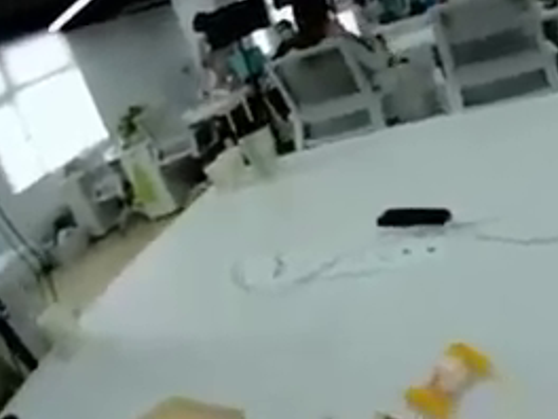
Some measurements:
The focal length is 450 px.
In terms of distance from the camera, does the point at (358, 159) exceed the point at (110, 34)?
Answer:
no
distance camera the point at (480, 360)
A rough figure will do.
Answer:
0.3 meters
Which is nearer to the camera, would you say: the point at (165, 43) or the point at (231, 108)?
Answer:
the point at (231, 108)
What is the direct line distance between the point at (233, 22) and the point at (117, 92)? A rough figure will do.
Answer:
2.4 meters
How far away from the viewer does the point at (233, 22) sit? A rough figure will do.
Answer:
3.9 meters
How far away does the point at (117, 92) sit from the point where this was shot? A rough figure will do.
Answer:
5.5 meters
I'm wondering how far the point at (110, 34) is from the point at (480, 360). A rough figure will do.
Answer:
6.3 meters
